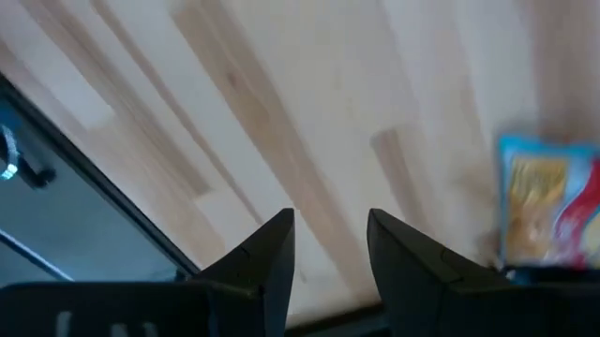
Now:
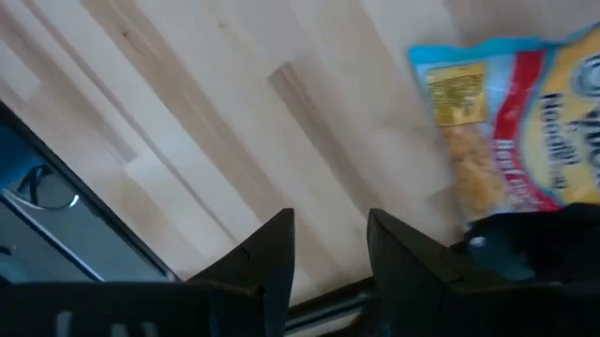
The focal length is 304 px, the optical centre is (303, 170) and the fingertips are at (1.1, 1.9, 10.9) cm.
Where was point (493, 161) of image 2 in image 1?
[553, 232]
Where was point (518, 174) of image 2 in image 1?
[570, 243]
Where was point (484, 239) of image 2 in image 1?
[515, 272]
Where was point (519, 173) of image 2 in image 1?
[572, 242]
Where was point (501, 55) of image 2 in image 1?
[580, 159]
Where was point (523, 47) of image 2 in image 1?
[598, 156]
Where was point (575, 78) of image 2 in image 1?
out of view
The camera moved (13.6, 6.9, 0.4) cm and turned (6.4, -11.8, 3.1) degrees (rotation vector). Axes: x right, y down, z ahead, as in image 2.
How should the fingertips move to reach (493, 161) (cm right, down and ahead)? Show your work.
Same point in image 1: (553, 232)
Lens distortion: small
With the camera's turn undone = (553, 232) rotated by (-6.4, 11.8, -3.1) degrees = (698, 269)
Disparity in x = 698 − 493 = 205 px
Pixels from centre = 698 − 303 = 395 px
Depth = (focal length × move right − pixels from centre × move ahead) ÷ disparity = (304 × 13.6 − 395 × 0.4) ÷ 205 = (4134.4 − 158) ÷ 205 = 3976.4 ÷ 205 = 19.4 cm
Right of the camera = (x − centre x) × depth ÷ focal length = (493 − 303) × 19.4 ÷ 304 = 12.1 cm
Down from the camera = (y − centre y) × depth ÷ focal length = (161 − 170) × 19.4 ÷ 304 = -0.6 cm
Offset = (right, down, depth) − fingertips = (12.1, -0.6, 19.4) − (1.1, 1.9, 10.9) = (11.0, -2.5, 8.5) cm
Would closing now pinch that exact spot? no
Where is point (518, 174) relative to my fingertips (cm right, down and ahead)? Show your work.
Same point in image 1: (570, 243)
Lens distortion: small
With the camera's turn undone = (570, 243) rotated by (-6.4, 11.8, -3.1) degrees = (729, 283)
Disparity in x = 729 − 518 = 211 px
Pixels from centre = 729 − 303 = 426 px
Depth = (focal length × move right − pixels from centre × move ahead) ÷ disparity = (304 × 13.6 − 426 × 0.4) ÷ 211 = (4134.4 − 170.4) ÷ 211 = 3964 ÷ 211 = 18.8 cm
Right of the camera ≈ 13.5 cm
Down from the camera ≈ 0.2 cm
Offset = (right, down, depth) − fingertips = (13.5, 0.2, 18.8) − (1.1, 1.9, 10.9) = (12.4, -1.7, 7.9) cm
Would closing now pinch that exact spot? no
